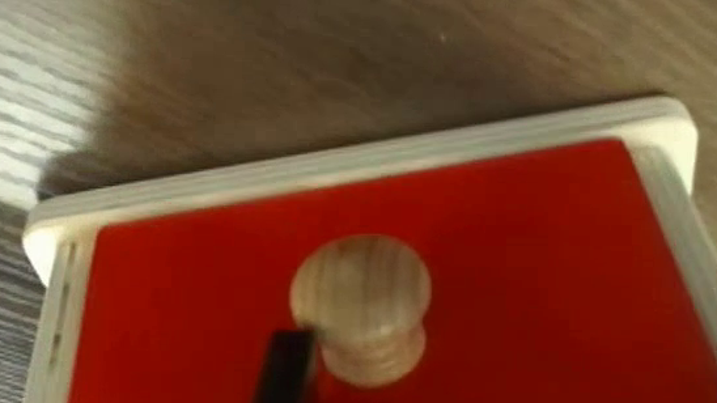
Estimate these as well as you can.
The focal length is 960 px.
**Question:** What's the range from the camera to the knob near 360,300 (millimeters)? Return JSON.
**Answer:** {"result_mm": 161}

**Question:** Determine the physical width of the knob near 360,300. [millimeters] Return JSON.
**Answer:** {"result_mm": 23}

